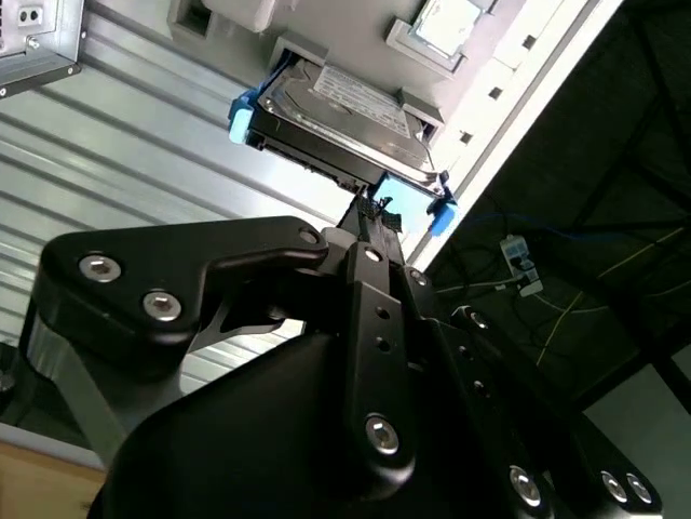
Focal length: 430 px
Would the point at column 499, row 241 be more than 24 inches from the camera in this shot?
Yep
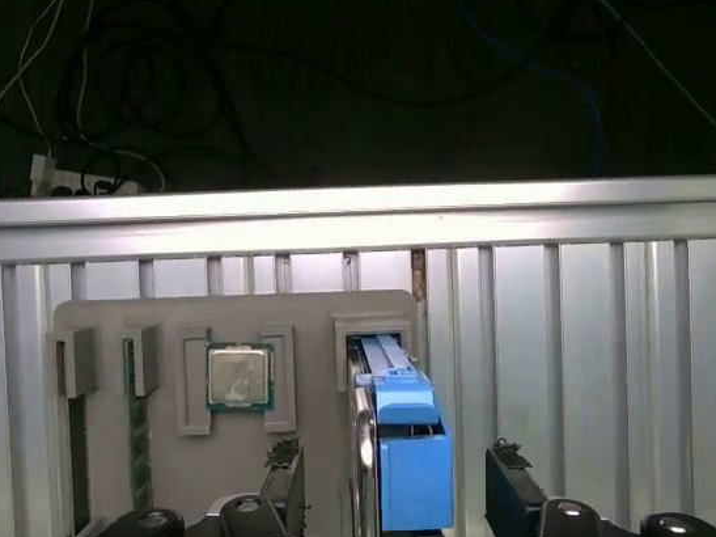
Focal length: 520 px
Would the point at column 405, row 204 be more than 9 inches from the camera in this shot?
Yep
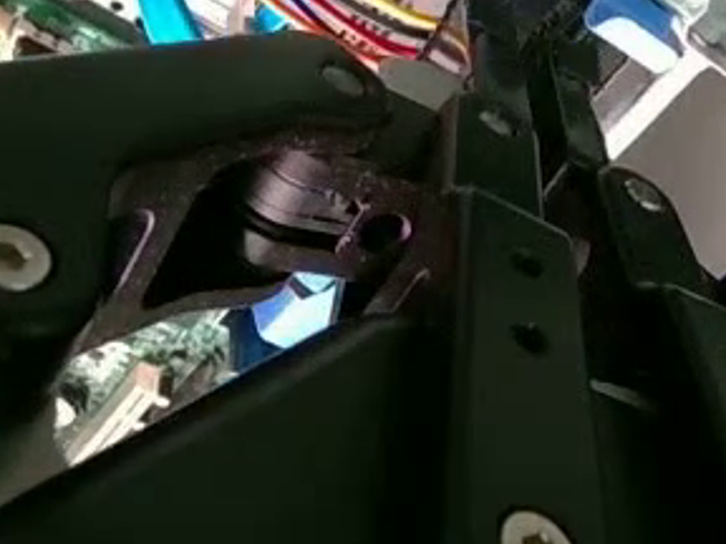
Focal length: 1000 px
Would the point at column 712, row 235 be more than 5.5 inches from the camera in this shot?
Yep
